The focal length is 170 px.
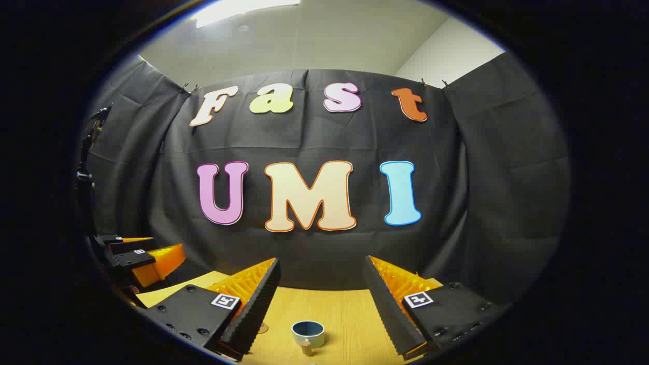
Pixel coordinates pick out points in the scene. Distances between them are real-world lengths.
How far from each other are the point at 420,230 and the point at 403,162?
347 mm

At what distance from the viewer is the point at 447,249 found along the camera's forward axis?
577 millimetres

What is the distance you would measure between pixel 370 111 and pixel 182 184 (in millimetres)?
972

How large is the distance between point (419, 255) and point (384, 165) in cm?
48.3

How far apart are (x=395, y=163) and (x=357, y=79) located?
0.655m

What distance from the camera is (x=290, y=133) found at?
2.271ft

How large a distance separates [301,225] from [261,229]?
0.565 ft

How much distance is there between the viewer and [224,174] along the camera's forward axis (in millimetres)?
616

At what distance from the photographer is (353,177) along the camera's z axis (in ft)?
2.151

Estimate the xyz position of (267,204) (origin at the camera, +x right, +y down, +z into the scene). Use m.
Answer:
(-0.231, 0.098, 0.638)

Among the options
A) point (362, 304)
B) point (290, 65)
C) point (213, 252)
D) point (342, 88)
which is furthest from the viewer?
point (290, 65)

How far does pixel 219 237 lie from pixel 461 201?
45.67 inches

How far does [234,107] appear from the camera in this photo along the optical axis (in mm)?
672

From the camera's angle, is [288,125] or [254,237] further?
[288,125]

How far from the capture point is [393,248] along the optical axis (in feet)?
1.947

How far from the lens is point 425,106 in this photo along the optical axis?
78.2cm

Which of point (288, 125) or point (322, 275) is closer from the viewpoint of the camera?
point (322, 275)

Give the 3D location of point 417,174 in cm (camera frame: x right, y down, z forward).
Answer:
(41.1, -4.3, 65.9)

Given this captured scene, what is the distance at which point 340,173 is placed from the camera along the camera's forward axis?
654 mm

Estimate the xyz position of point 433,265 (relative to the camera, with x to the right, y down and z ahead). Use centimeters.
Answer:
(51.9, 44.0, 56.8)

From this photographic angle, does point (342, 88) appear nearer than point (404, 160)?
No

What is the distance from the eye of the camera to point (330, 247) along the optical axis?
0.607 metres

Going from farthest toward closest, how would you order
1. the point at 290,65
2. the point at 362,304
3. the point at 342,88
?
the point at 290,65 → the point at 342,88 → the point at 362,304
